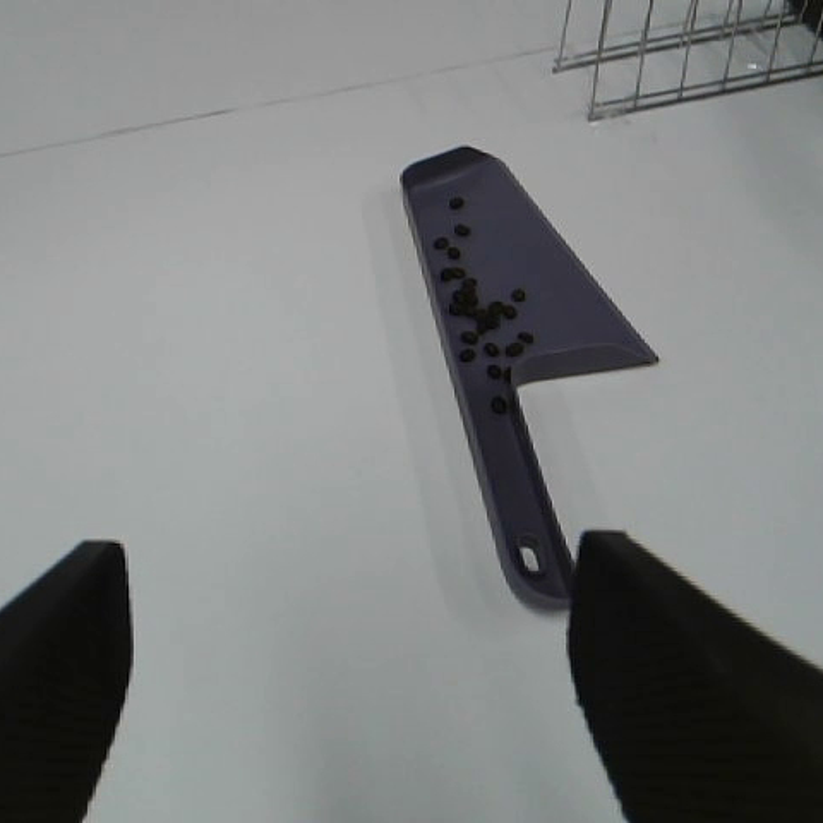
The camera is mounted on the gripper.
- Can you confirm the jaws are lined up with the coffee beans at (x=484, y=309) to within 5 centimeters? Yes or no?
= No
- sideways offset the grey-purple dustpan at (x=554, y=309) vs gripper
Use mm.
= 132 right
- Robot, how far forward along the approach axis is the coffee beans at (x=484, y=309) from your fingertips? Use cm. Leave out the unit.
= 39.2
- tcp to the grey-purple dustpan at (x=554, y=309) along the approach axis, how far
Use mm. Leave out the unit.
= 388
